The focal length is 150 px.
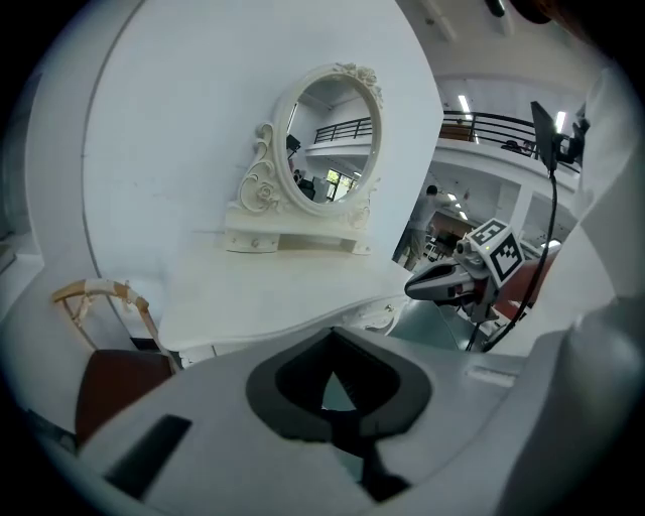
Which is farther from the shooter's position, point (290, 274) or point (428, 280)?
point (290, 274)

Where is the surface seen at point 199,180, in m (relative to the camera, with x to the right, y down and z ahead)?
(-0.441, -0.268, 0.410)

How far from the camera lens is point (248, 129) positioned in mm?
403

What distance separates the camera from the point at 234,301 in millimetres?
290

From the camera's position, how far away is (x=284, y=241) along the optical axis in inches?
25.80

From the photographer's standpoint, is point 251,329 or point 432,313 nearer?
point 251,329

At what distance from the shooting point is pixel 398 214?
1.087 meters

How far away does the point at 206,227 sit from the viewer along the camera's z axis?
492mm

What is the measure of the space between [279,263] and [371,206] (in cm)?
64.5

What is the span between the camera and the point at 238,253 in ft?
1.494

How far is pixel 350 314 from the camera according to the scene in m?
0.477

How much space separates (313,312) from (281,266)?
200 mm

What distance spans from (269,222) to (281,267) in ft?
0.608

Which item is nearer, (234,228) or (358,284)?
(234,228)

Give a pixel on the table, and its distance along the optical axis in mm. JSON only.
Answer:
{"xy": [271, 297], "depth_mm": 343}

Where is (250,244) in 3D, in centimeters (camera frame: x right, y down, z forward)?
(-24.2, -4.2, 46.4)

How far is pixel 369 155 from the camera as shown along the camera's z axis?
701 millimetres

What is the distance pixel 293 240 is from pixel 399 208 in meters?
0.854
